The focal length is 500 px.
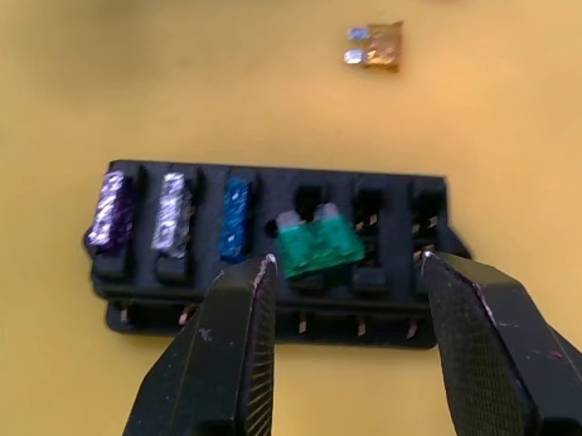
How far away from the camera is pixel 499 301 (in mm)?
71

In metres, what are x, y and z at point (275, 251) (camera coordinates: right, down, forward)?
(-0.004, 0.008, 0.122)

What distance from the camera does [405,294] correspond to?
122 mm

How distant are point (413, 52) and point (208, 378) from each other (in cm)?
14.8

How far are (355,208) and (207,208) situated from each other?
38 millimetres

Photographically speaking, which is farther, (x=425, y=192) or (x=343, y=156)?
(x=343, y=156)

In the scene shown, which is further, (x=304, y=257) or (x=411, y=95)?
(x=411, y=95)

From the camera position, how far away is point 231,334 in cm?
6.9

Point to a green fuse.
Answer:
(319, 246)

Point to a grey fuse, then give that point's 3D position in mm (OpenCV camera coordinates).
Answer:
(173, 214), at (-28, -1, 120)

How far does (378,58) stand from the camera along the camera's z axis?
0.168 meters

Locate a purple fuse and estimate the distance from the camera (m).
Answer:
(110, 209), 0.122 m

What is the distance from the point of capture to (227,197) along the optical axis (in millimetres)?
123

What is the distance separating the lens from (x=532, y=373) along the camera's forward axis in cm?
5.9

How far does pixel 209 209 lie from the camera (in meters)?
0.126

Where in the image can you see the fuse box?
(275, 248)

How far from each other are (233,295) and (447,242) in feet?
0.226

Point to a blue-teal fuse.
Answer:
[236, 217]

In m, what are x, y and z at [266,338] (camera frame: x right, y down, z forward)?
(-0.004, 0.019, 0.079)

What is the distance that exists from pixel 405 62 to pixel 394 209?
7.2 centimetres

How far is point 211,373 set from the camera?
63 millimetres

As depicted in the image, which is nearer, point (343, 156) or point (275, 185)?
point (275, 185)
